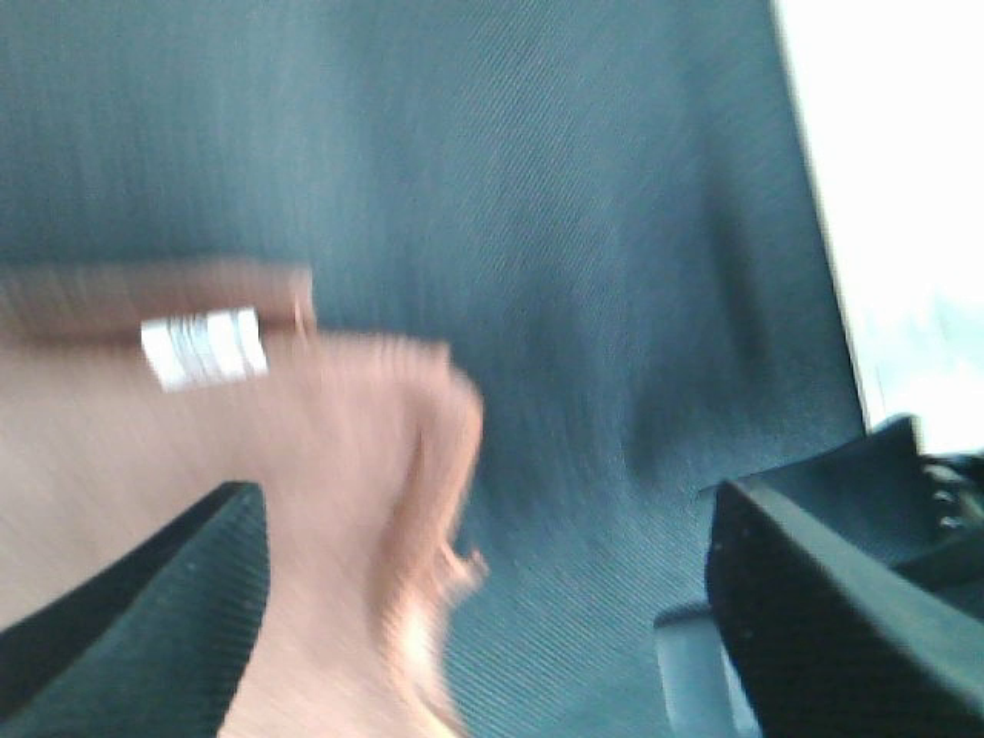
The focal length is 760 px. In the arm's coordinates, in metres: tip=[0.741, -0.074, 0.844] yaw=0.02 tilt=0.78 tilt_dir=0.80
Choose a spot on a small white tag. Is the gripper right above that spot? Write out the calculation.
Small white tag: pixel (205, 346)
Spot straight below the gripper: (249, 498)
Offset right in the picture ≈ -0.014 m
Offset up in the picture ≈ 0.040 m
Picture right, in the arm's axes = (cos(yaw), sin(yaw)) = (cos(0.02), sin(0.02)) = (1.000, 0.020)
Picture up, in the arm's axes = (-sin(yaw), cos(yaw)) = (-0.020, 1.000)
Move = offset right × picture right + offset up × picture up = -0.014 × (1.000, 0.020) + 0.040 × (-0.020, 1.000) = (-0.015, 0.040) m
New position = tip + move = (0.741, -0.074) + (-0.015, 0.040) = (0.726, -0.034) m
Length of the move = √((-0.015)² + 0.040²) = 0.043 m
Lined up (within 0.02 m)? 0.043 ≥ 0.02, so no
